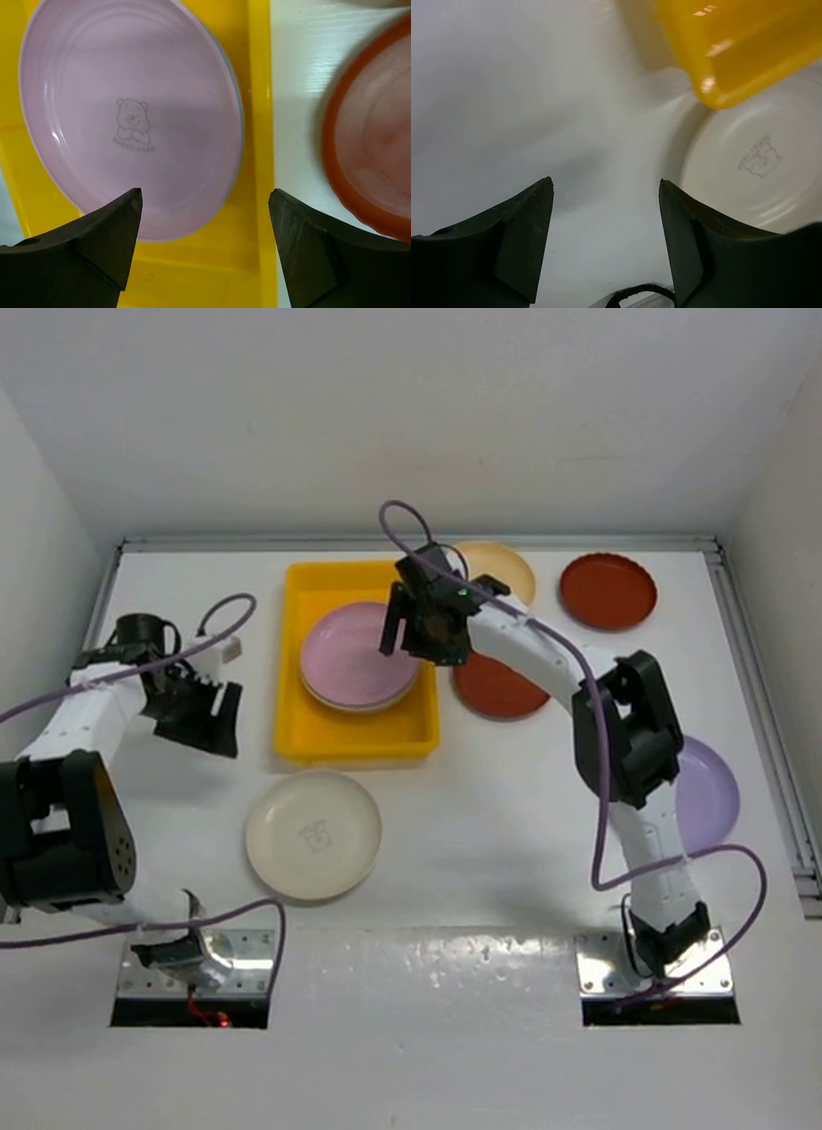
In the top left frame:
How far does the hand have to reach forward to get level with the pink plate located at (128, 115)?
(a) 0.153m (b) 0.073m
(b) 0.073m
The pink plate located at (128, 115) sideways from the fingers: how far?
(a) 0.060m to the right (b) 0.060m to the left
(b) 0.060m to the left
